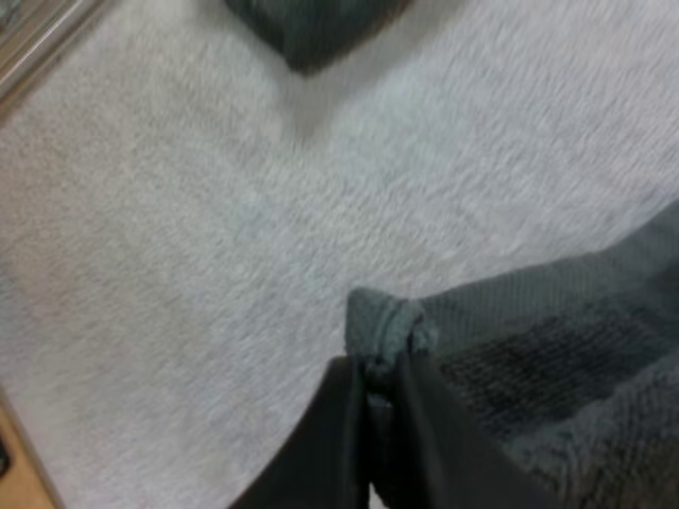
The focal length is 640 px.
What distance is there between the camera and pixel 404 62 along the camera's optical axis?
320 millimetres

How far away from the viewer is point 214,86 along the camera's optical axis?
36.0 centimetres

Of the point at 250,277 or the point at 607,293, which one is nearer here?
the point at 607,293

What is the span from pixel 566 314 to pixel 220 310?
6.26 inches

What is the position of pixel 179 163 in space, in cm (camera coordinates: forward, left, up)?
(35.0, 9.0, 5.4)

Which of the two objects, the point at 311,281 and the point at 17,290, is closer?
the point at 311,281

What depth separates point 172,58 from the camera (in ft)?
1.24

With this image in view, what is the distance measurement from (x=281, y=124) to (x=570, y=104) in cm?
14.1

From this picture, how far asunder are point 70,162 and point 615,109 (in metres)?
0.29

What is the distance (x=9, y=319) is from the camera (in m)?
0.36

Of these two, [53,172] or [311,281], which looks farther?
[53,172]

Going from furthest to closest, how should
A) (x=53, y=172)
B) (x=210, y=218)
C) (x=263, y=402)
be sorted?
(x=53, y=172), (x=210, y=218), (x=263, y=402)

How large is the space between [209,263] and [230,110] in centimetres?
8.7

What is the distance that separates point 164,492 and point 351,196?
0.521 ft

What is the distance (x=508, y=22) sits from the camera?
30.7 centimetres

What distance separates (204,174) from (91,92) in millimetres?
109

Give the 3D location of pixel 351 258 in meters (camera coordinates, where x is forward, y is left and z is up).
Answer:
(0.295, -0.002, 0.003)

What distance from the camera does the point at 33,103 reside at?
16.11 inches

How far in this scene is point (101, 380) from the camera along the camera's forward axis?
323 mm

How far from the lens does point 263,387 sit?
0.29m

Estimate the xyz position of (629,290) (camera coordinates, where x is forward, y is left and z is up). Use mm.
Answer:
(244, -106, -10)

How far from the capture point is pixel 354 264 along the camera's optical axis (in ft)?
0.96

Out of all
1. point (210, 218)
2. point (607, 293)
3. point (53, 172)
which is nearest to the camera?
point (607, 293)
